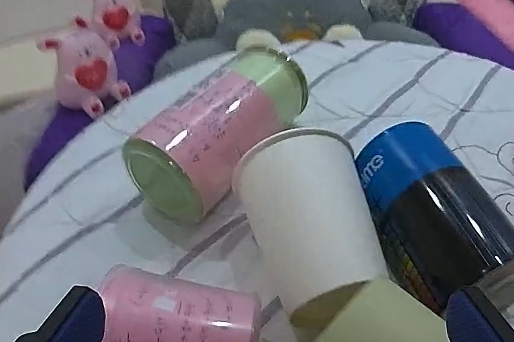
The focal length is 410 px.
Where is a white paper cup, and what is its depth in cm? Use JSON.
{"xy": [313, 212], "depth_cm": 19.4}
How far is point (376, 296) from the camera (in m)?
0.140
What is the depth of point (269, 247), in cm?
19.9
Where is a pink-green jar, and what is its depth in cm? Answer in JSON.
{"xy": [215, 139], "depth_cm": 24.2}
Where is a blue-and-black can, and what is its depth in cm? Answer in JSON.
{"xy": [437, 212], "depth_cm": 19.0}
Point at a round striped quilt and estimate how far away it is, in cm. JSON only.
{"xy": [417, 92], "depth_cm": 36.5}
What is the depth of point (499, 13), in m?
0.895
